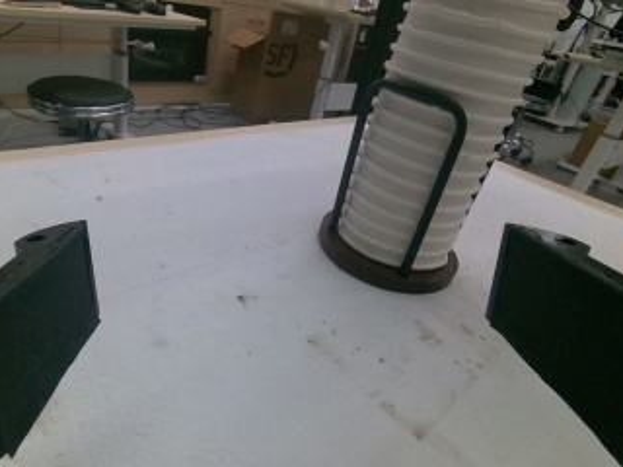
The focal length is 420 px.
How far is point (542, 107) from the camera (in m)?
3.553
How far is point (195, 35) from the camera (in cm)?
267.9
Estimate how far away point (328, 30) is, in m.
2.576
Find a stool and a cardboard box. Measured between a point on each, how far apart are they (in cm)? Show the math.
Stool: pixel (88, 100), depth: about 127.9 cm
Cardboard box: pixel (279, 53), depth: about 254.5 cm
Difference in the image plane: about 94.7 cm
Depth difference = 254.5 - 127.9 = 126.6 cm
Straight-line distance = sqrt(difference in the image plane^2 + depth difference^2) = sqrt(94.7^2 + 126.6^2) = 158.1 cm
